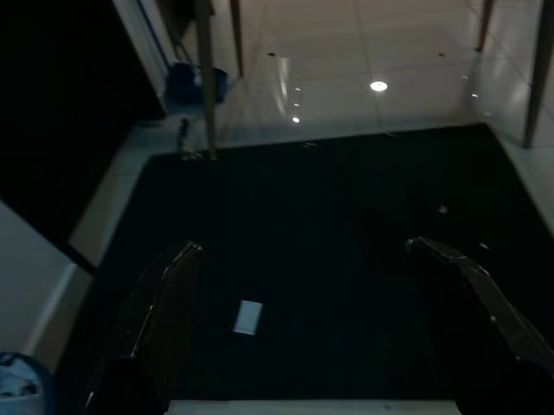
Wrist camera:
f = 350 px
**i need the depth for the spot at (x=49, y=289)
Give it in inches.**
37.1 in

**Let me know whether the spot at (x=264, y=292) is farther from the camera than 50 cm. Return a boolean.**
true

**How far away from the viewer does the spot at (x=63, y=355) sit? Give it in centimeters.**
93.0 cm

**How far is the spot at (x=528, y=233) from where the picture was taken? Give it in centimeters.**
91.2 cm

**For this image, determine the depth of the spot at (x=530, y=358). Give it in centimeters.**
6.4 cm

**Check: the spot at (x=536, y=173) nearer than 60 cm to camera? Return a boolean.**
false

